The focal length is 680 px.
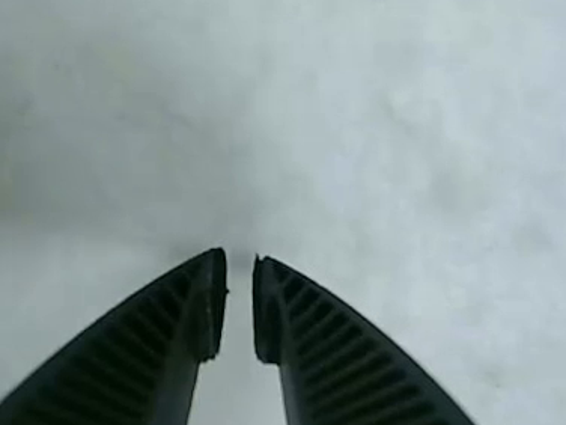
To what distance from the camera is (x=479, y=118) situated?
0.417 ft

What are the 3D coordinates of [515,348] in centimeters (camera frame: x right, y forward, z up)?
(5.0, 15.0, -3.0)

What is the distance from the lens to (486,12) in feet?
0.39

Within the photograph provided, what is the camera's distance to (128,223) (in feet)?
0.45

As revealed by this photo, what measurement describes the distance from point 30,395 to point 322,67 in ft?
0.24

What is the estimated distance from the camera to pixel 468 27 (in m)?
0.12

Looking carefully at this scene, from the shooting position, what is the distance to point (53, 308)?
0.478 ft

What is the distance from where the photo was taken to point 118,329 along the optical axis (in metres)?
0.10

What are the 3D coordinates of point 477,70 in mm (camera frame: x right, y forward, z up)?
(35, 123, 26)

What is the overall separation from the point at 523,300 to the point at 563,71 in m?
0.05

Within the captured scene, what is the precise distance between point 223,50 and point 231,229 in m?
0.04

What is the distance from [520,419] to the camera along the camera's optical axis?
158mm

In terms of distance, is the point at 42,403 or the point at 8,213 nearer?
the point at 42,403

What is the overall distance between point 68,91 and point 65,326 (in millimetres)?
53

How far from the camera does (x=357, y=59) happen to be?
0.12m

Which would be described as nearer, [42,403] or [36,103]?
[42,403]

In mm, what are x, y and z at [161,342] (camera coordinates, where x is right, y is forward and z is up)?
(-19, 104, -20)

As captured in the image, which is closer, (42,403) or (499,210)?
(42,403)

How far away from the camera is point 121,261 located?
0.14 metres

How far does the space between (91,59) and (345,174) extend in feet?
0.17
